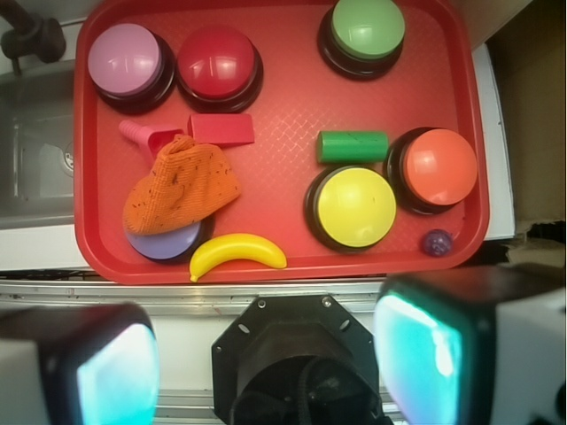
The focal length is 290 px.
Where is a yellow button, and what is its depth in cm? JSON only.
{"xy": [356, 204], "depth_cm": 25.1}
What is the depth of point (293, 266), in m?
0.271
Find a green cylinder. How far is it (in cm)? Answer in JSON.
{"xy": [354, 146], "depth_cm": 26.1}
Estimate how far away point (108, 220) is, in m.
0.280
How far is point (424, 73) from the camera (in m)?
0.296
